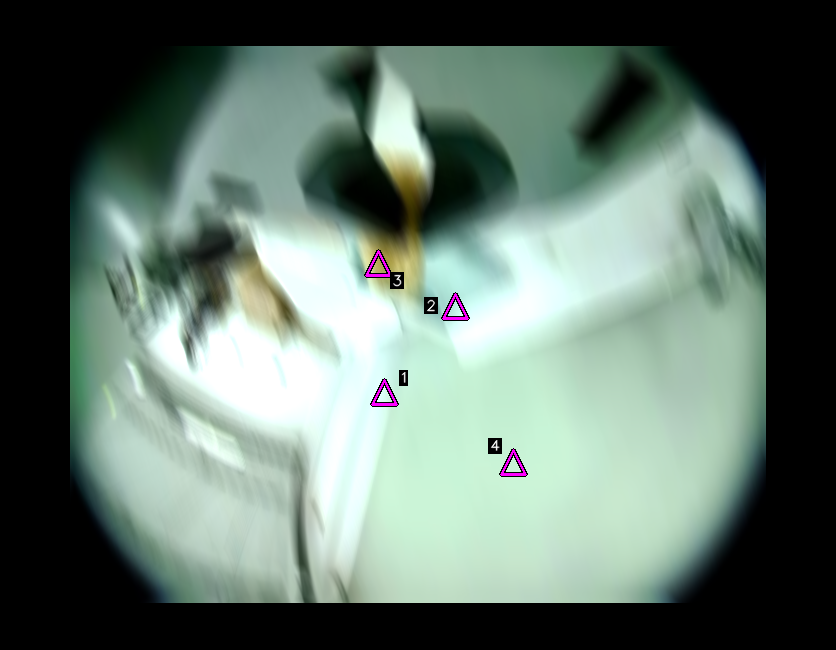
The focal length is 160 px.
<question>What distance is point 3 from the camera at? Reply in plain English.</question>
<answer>Point 3 lies at roughly 120 mm from the camera.</answer>
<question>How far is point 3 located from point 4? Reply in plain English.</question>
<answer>Point 3 and point 4 are 461 mm apart.</answer>
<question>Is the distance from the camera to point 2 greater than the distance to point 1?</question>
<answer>nope</answer>
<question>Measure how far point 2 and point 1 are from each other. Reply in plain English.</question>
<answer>Point 1 lies at a distance from point 2 of about 961 mm.</answer>
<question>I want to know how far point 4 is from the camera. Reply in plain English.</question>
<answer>Seen from the camera, point 4 lies at a depth of 276 mm.</answer>
